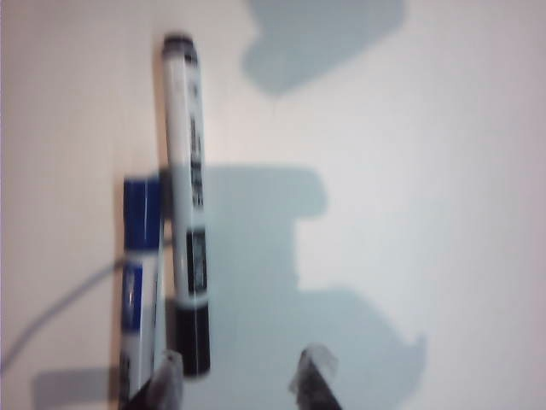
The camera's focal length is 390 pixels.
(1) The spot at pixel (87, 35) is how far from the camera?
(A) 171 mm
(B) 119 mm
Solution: A
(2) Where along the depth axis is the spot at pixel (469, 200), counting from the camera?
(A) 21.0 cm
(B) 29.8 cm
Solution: A
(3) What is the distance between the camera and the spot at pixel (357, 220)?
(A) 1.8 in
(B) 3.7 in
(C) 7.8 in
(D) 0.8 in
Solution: C
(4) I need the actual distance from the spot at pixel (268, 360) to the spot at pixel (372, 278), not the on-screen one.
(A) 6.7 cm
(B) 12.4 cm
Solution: A
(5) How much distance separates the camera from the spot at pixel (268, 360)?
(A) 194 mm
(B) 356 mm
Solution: A
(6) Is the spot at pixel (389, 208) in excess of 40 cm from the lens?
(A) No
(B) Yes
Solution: A
